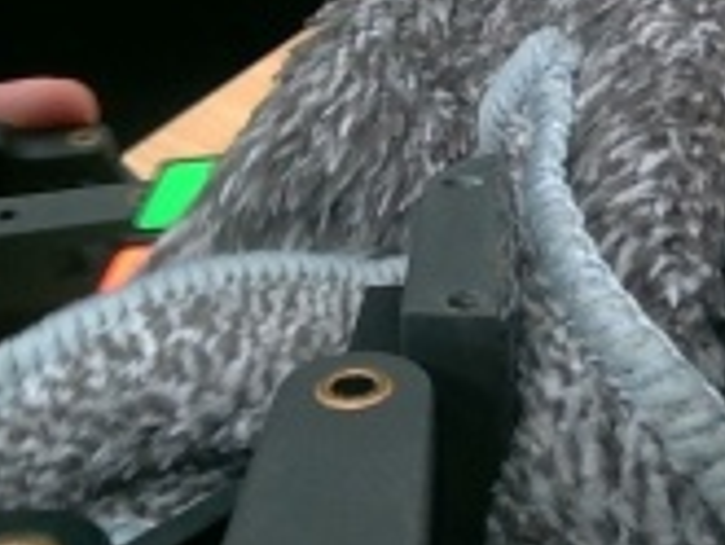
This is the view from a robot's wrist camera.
farther target (the surface at (586, 406), the surface at (59, 147)):
The surface at (59, 147)
distance from camera to the surface at (59, 459):
87 millimetres
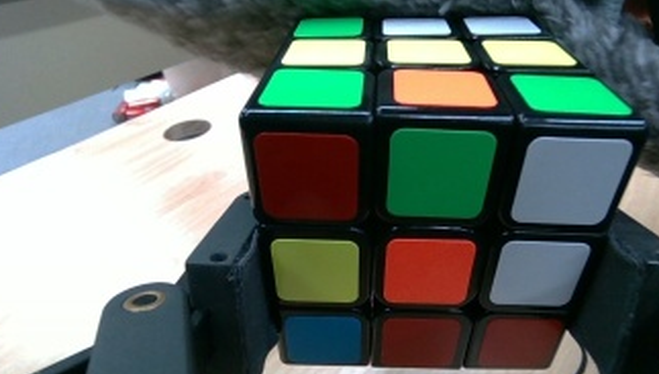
farther target (the surface at (441, 307), the surface at (325, 370)):
The surface at (325, 370)
distance from camera to the surface at (229, 338):
76 millimetres
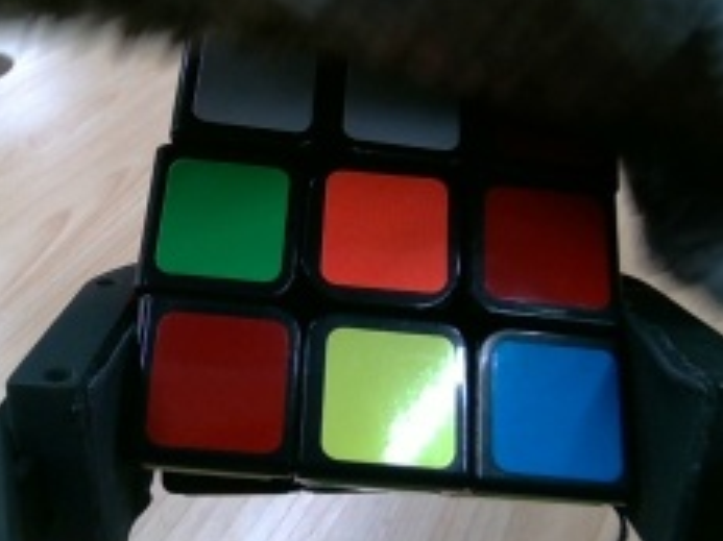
farther target (the surface at (433, 536), the surface at (655, 455)):
The surface at (433, 536)
distance from camera to the surface at (70, 51):
413 millimetres
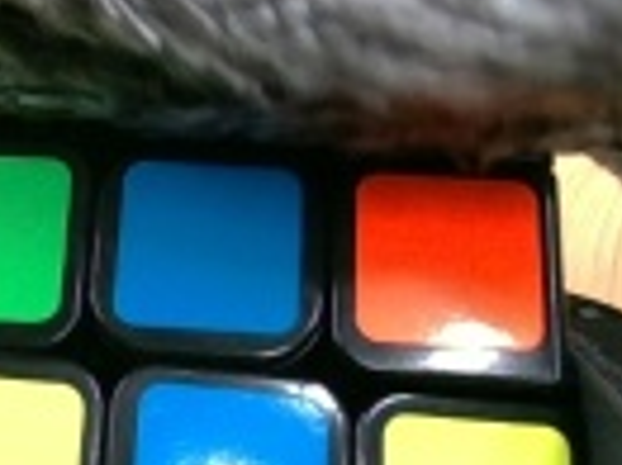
distance from camera to the surface at (92, 177):
92 millimetres
